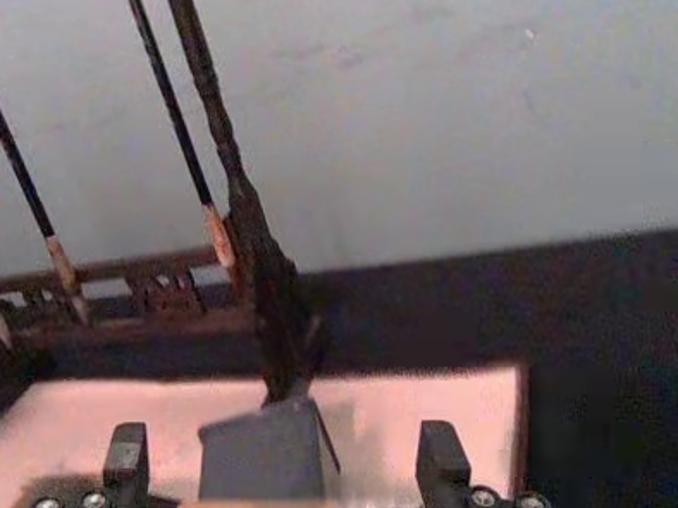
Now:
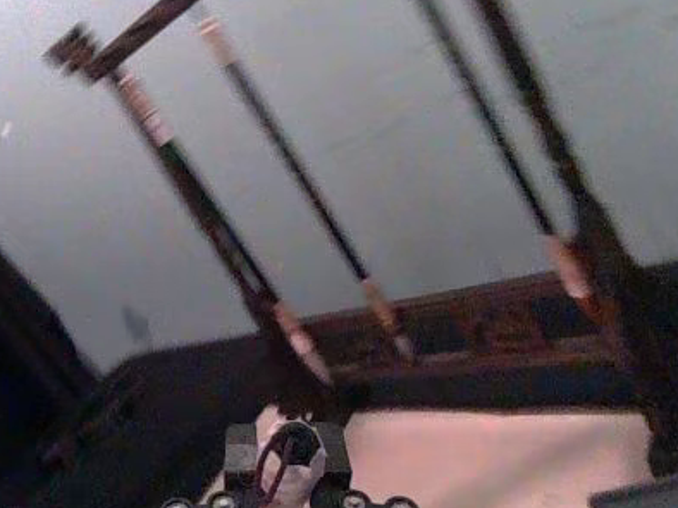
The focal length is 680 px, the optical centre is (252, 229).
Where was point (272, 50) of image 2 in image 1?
[9, 18]
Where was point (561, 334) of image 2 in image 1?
[216, 306]
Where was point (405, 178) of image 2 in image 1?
[120, 166]
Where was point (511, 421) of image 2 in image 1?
[171, 388]
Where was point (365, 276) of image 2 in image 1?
[51, 233]
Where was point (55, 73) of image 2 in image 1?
out of view
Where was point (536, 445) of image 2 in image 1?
[184, 407]
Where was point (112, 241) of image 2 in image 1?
out of view
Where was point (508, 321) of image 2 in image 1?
[173, 289]
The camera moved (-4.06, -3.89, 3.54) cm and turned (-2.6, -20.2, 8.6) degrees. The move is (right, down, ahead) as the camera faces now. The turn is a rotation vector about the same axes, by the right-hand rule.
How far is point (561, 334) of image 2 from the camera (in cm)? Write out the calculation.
Same point in image 1: (216, 306)
Lens distortion: small
Without the rotation = (216, 306) rotated by (2.6, 20.2, -8.6) degrees = (471, 264)
Shift in x = 471 - 561 = -90 px
Pixels from centre = 471 - 252 = 219 px
Depth = (focal length * move right - pixels from centre * move ahead) / shift = (680 * (-4.06) - 219 * 3.54) / (-90) = (-2760.8 - 775.26) / (-90) = -3536.06 / (-90) = 39.3 cm
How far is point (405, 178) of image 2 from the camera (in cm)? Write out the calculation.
Same point in image 1: (120, 166)
Lens distortion: small
Without the rotation = (120, 166) rotated by (2.6, 20.2, -8.6) degrees = (351, 137)
Shift in x = 351 - 405 = -54 px
Pixels from centre = 351 - 252 = 99 px
Depth = (focal length * move right - pixels from centre * move ahead) / shift = (680 * (-4.06) - 99 * 3.54) / (-54) = (-2760.8 - 350.46) / (-54) = -3111.26 / (-54) = 57.6 cm
